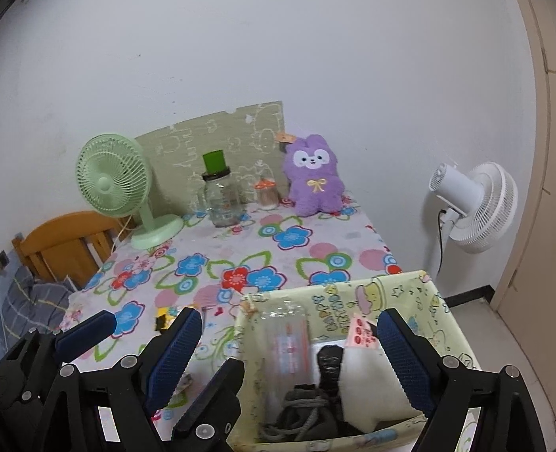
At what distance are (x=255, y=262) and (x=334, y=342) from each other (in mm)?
238

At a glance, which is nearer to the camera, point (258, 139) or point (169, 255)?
point (169, 255)

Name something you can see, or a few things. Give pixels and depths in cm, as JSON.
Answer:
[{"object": "grey drawstring pouch", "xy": [307, 413], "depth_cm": 15.5}, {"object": "pale yellow cartoon-print fabric basket", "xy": [404, 292], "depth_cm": 22.6}, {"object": "white soft cloth", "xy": [370, 389], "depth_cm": 15.2}]

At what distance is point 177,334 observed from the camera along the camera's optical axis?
0.289 ft

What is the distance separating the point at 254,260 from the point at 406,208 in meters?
0.563

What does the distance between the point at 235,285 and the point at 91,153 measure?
0.451 m

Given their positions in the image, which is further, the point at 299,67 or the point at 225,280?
the point at 299,67

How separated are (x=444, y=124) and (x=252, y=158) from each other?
620 millimetres

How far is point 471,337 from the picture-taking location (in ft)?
2.686

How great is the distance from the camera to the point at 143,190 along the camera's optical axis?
0.511m

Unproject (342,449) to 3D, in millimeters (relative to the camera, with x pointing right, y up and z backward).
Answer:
(37, -131, -95)

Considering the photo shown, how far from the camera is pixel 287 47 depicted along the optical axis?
0.527 m

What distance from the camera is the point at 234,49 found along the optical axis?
0.527 m

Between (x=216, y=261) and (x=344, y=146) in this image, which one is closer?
(x=216, y=261)

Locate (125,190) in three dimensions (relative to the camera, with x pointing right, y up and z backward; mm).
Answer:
(-349, 88, -479)

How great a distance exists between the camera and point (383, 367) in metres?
0.168

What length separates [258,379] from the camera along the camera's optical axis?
194 mm

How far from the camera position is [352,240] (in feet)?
1.523
